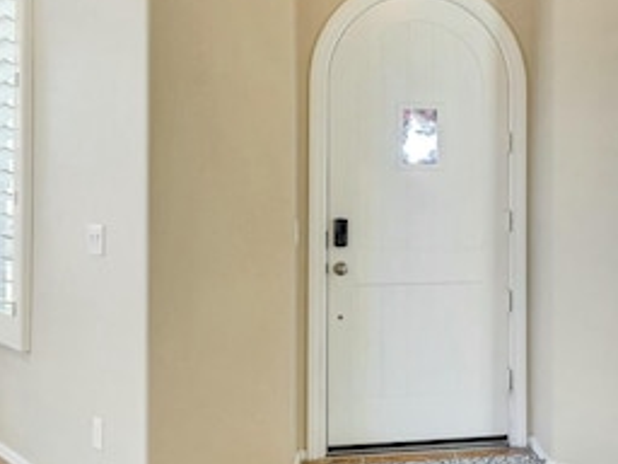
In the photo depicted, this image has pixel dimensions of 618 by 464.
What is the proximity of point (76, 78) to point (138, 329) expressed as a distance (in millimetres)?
1010

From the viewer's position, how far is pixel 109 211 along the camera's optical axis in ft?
8.35

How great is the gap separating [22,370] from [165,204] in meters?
1.25

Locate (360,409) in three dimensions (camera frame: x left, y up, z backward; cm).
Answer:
(-28, -84, -311)

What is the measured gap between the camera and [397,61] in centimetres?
298

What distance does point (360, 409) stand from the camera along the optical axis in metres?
3.11

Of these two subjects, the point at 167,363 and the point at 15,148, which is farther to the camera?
the point at 15,148

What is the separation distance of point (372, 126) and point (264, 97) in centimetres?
59

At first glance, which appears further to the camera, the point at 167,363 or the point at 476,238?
the point at 476,238

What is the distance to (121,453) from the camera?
2.56 meters

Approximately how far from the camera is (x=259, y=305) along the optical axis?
2.71m

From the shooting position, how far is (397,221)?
9.98 ft

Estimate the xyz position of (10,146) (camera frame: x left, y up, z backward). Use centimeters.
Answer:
(124, 38, -312)

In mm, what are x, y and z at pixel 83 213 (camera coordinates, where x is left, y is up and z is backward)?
(814, 78, -2686)

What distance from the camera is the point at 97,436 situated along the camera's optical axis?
8.81 ft

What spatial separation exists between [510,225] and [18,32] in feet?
7.58

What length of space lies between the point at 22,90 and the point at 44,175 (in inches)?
14.7

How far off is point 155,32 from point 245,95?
396 mm

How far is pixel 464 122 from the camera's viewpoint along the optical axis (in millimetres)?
2976

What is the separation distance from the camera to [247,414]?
2708 millimetres

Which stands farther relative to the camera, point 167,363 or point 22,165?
point 22,165
